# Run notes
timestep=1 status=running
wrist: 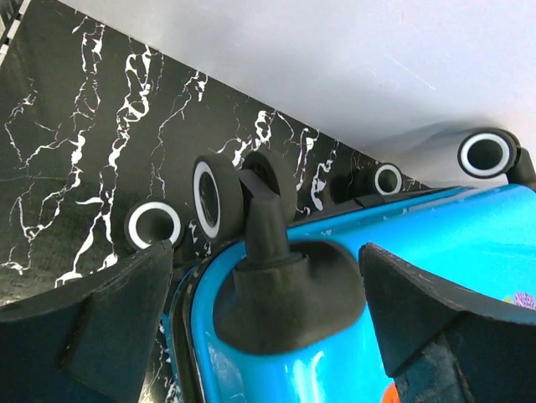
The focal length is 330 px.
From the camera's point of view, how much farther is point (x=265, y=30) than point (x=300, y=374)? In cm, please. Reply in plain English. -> Along the optical axis, point (x=265, y=30) is offset behind point (x=300, y=374) by 14.7 cm.
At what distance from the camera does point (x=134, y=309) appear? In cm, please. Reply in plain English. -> The distance between the camera and point (x=134, y=309) comes out to 10.6 cm.
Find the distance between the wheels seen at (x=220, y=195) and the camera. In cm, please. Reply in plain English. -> The depth of the wheels seen at (x=220, y=195) is 17.6 cm.
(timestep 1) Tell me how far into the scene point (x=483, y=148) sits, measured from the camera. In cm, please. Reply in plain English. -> Seen from the camera, point (x=483, y=148) lies at a depth of 36.2 cm.
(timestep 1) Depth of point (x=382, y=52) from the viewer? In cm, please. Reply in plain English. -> The camera sees point (x=382, y=52) at a depth of 29.8 cm.
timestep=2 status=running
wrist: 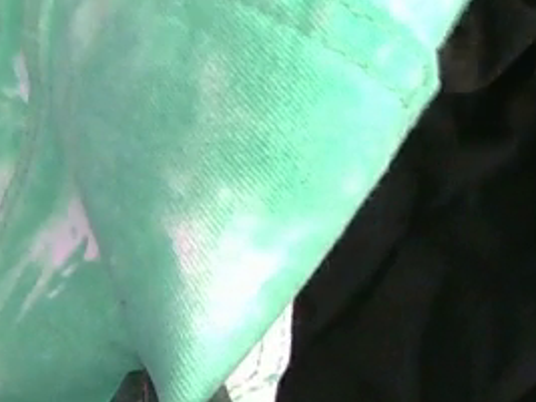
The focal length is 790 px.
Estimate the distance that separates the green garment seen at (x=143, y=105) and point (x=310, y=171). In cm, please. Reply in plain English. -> Measured in 3D, the distance from the green garment seen at (x=143, y=105) to point (x=310, y=171) is 2.9 cm.
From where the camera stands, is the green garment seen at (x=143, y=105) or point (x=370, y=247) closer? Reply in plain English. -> Checking the green garment seen at (x=143, y=105) against point (x=370, y=247), the one with less depth is the green garment seen at (x=143, y=105).
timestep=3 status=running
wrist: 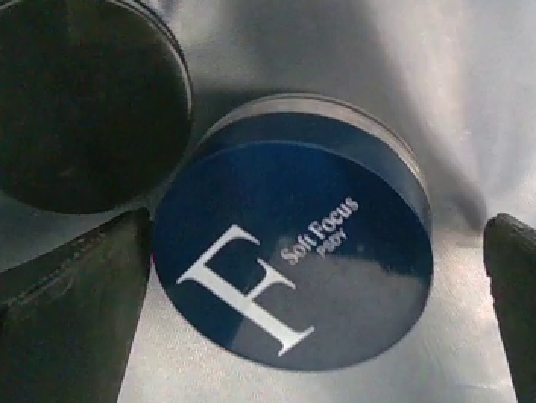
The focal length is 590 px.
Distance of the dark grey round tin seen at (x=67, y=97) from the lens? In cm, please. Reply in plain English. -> Seen from the camera, the dark grey round tin seen at (x=67, y=97) lies at a depth of 11.4 cm.
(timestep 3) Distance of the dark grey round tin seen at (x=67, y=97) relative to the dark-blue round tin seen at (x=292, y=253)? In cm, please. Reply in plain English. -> As the crow flies, the dark-blue round tin seen at (x=292, y=253) to the dark grey round tin seen at (x=67, y=97) is 5.3 cm.
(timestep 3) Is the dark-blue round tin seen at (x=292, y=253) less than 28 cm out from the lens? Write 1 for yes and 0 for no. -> 1
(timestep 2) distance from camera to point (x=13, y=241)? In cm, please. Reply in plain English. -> From the lens, point (x=13, y=241) is about 15.5 cm away.
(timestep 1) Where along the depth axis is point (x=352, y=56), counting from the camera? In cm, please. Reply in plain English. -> Measured from the camera, point (x=352, y=56) is 31.3 cm away.
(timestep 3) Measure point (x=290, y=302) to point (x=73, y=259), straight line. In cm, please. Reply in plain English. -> The estimated distance from point (x=73, y=259) to point (x=290, y=302) is 4.5 cm.
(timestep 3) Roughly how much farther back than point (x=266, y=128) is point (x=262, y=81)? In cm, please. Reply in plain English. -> The extra depth of point (x=262, y=81) over point (x=266, y=128) is 2.3 cm.
